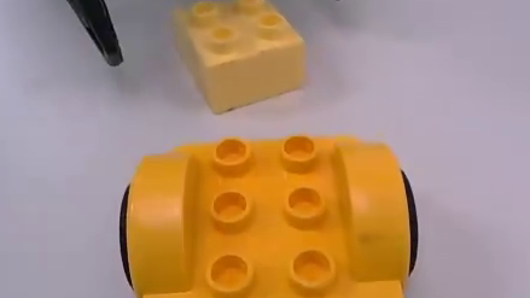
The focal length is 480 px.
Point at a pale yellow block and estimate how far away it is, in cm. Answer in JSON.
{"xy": [243, 63], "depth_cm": 14.4}
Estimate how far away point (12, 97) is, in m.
0.164
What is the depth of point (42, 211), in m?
0.132
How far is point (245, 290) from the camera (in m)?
0.092
